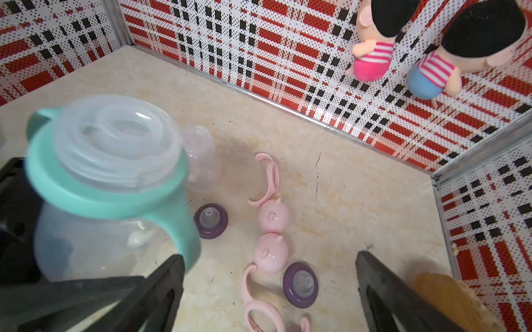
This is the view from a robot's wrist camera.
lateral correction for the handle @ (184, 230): 2.0 inches to the left
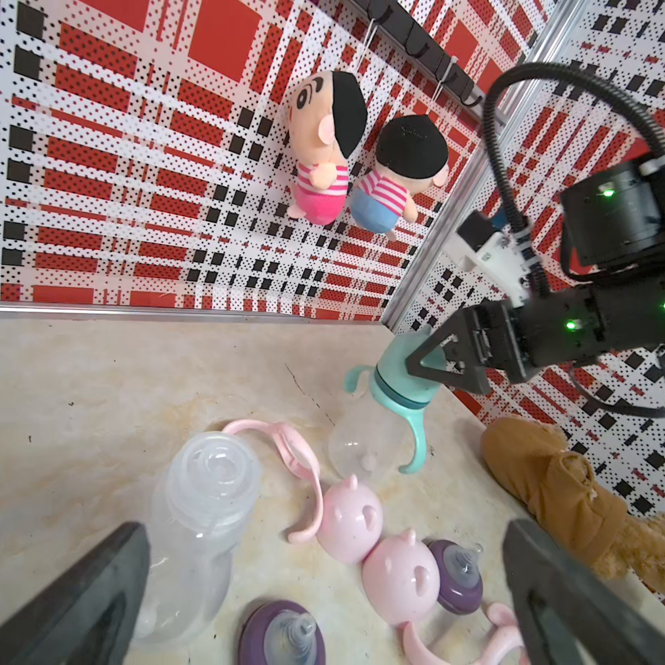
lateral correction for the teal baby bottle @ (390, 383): 2.8 inches to the right
